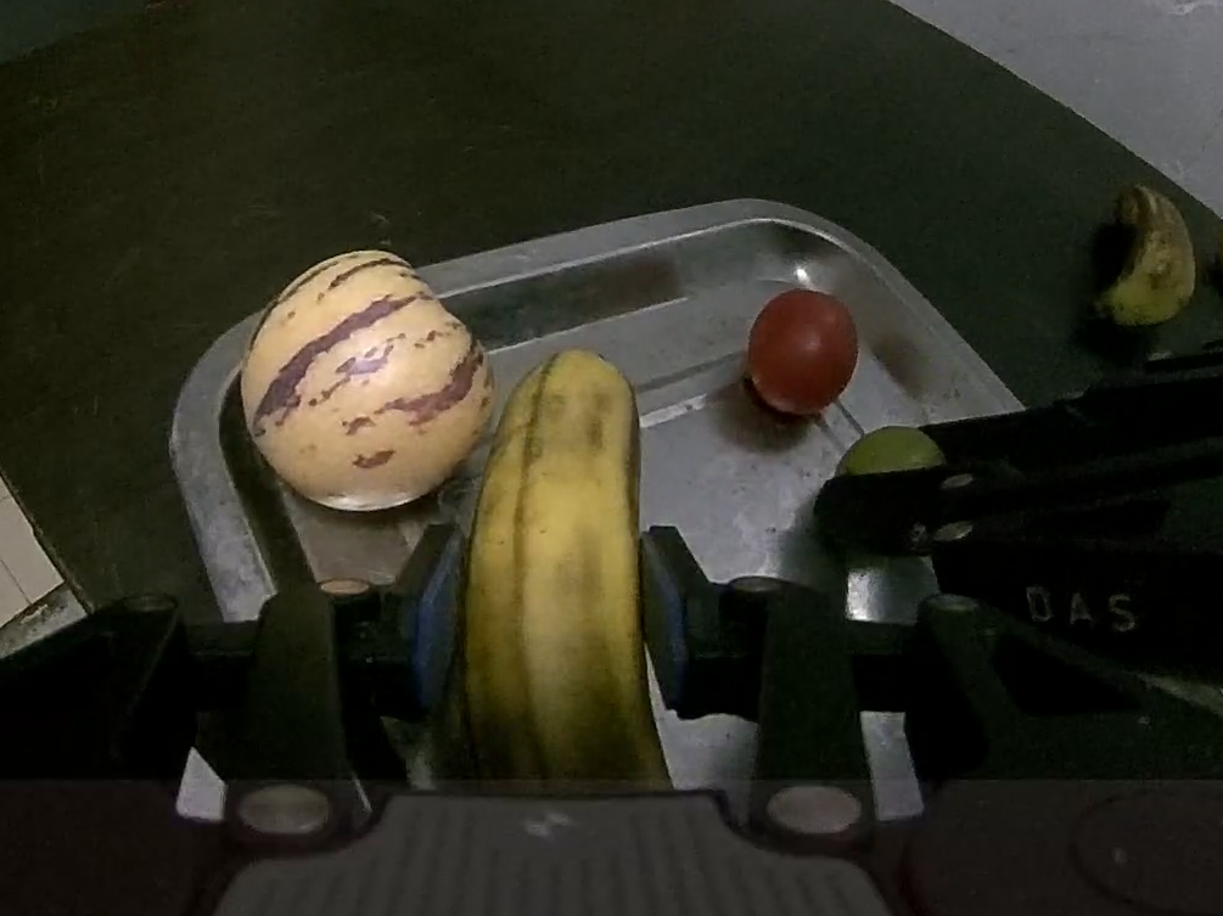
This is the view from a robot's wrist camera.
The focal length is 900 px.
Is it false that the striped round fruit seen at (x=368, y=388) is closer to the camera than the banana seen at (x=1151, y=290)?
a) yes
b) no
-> b
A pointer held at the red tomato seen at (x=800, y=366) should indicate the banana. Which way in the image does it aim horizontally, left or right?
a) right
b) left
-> a
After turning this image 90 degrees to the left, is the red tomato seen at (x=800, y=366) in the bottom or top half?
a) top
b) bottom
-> a
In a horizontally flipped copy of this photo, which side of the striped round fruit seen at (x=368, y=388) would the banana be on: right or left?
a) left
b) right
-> a
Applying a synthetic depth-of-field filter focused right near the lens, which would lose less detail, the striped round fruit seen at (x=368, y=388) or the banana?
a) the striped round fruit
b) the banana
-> a
